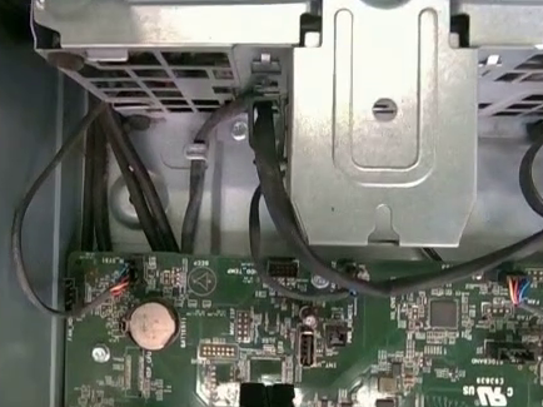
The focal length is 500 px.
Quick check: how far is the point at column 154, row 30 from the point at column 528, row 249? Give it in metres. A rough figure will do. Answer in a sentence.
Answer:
Measured in 3D, the distance from the point at column 154, row 30 to the point at column 528, row 249 is 0.16 metres.
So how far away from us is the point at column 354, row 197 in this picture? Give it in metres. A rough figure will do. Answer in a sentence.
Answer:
In camera coordinates, the point at column 354, row 197 has a depth of 0.13 metres.
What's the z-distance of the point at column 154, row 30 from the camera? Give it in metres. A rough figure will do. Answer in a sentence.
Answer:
The range from the camera to the point at column 154, row 30 is 0.14 metres.
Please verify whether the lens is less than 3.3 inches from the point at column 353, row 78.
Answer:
no
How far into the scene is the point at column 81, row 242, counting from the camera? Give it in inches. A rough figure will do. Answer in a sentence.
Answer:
The point at column 81, row 242 has a depth from the camera of 9 inches.
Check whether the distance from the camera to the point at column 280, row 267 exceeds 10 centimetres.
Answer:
yes
